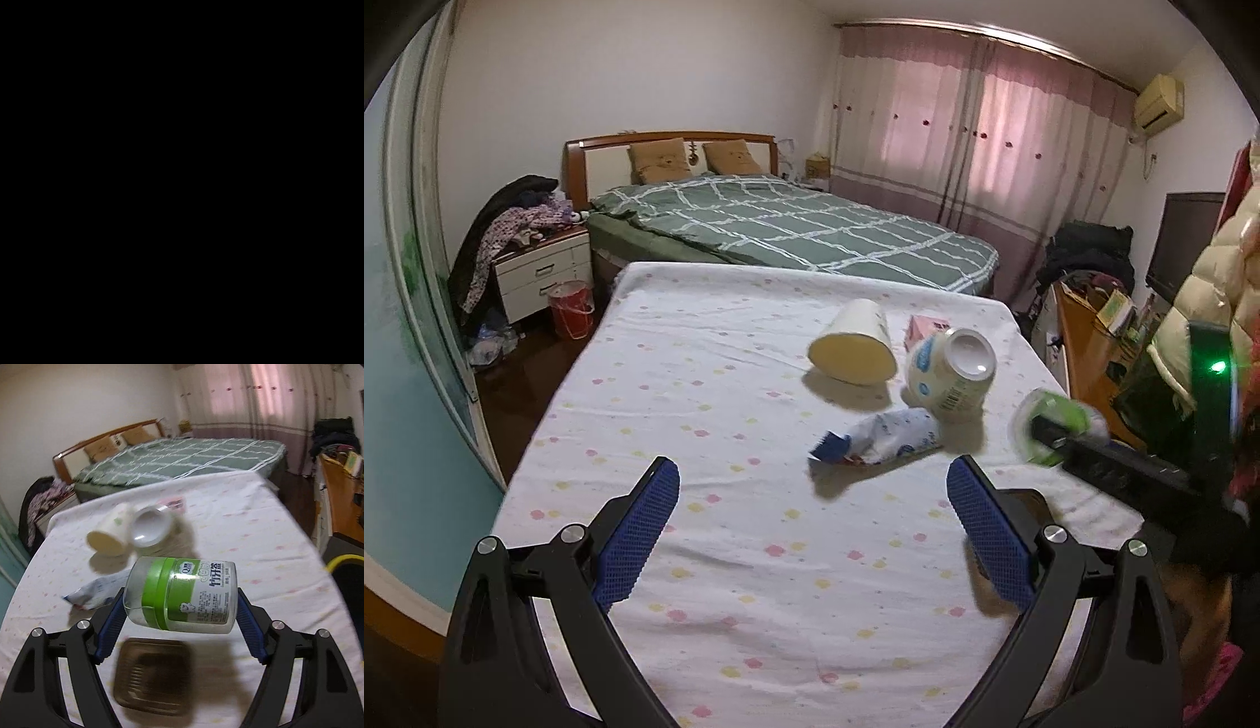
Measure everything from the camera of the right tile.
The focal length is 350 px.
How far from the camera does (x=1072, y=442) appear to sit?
0.157 metres

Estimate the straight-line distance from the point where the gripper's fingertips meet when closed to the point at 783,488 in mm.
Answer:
116

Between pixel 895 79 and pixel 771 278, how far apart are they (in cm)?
338.9

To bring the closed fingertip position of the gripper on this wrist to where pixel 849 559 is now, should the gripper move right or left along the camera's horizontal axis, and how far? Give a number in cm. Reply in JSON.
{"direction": "right", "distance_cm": 2.7}

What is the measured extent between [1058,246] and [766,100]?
277.9cm

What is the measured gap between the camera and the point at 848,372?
0.333m

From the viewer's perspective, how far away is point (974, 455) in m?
0.281

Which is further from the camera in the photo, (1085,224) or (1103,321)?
(1085,224)

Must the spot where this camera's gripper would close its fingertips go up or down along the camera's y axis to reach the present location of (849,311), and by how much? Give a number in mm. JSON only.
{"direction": "up", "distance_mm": 94}

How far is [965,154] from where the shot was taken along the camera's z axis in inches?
94.02

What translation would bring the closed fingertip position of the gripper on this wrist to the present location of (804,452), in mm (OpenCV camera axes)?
(-2, 31, 133)

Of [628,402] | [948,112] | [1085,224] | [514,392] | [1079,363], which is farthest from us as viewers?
[948,112]

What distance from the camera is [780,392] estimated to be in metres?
0.316

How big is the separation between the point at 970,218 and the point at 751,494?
314.6 centimetres

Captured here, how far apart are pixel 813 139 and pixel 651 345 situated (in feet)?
12.192

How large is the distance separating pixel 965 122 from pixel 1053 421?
3249 millimetres

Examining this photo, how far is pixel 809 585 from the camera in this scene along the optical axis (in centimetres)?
17.8

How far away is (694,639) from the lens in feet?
0.452

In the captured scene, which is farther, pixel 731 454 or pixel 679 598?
pixel 731 454

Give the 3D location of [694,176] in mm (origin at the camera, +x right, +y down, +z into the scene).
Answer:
(-799, -1343, 2061)

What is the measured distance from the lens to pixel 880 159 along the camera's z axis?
9.420 ft

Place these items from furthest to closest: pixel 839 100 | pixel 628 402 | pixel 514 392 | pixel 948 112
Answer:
1. pixel 839 100
2. pixel 948 112
3. pixel 514 392
4. pixel 628 402

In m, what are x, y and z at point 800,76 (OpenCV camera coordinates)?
(-0.077, -2.889, 2.497)

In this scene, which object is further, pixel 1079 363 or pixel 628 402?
pixel 1079 363

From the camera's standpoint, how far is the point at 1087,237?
1836 mm

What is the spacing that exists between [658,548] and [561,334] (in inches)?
71.49

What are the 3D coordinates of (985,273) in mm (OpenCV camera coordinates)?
(892, -475, 1520)
